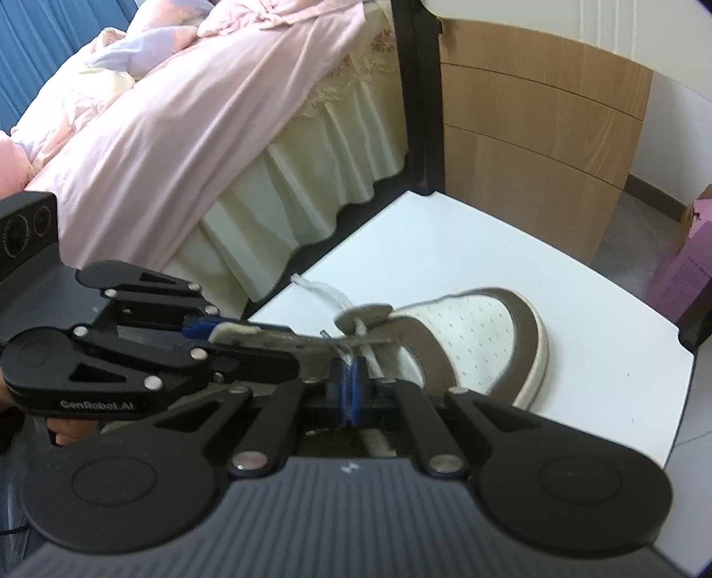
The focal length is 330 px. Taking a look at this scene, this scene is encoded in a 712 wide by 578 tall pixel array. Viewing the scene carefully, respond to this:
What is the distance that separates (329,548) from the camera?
35 mm

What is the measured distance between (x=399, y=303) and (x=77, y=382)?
23.1 cm

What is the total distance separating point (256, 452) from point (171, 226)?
0.473m

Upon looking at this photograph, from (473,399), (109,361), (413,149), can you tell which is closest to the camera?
(473,399)

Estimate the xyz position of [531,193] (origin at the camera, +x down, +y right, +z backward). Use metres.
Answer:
(-0.193, 0.377, -0.589)

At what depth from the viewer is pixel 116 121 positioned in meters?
0.358

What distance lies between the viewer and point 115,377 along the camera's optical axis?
0.112 meters

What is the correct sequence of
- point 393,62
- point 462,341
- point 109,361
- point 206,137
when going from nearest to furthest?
1. point 109,361
2. point 462,341
3. point 206,137
4. point 393,62

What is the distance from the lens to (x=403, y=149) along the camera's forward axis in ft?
2.460

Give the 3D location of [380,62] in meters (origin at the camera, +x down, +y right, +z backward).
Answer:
(-0.471, 0.068, -0.580)

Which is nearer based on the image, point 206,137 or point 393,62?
point 206,137

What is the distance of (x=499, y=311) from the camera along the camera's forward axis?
0.590ft

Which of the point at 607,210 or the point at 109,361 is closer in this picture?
the point at 109,361

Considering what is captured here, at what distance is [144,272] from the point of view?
18.6 centimetres

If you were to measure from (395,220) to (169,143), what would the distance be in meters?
0.336

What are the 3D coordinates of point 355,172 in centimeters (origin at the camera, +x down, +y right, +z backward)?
(-23.8, 1.7, -66.3)

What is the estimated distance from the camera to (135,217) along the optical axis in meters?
0.396

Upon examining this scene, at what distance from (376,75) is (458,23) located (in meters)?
0.224

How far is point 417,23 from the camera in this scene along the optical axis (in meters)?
0.203

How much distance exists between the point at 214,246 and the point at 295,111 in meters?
0.264

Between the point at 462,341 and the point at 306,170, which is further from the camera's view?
the point at 306,170

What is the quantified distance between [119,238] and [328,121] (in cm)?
41.5

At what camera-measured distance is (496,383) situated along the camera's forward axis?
157 mm
